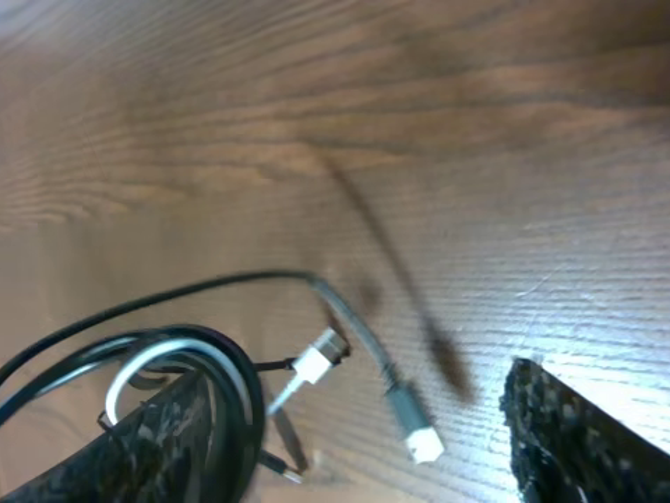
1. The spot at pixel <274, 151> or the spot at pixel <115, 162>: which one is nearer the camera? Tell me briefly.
Looks like the spot at pixel <274, 151>.
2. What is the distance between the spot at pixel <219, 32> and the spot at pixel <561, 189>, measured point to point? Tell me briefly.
Roughly 9.0 inches.
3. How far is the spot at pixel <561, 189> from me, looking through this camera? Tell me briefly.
6.9 inches from the camera.
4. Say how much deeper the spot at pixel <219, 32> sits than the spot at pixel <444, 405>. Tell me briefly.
By about 2.6 inches.
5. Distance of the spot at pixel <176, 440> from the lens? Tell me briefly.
Looks like 3.0 inches.
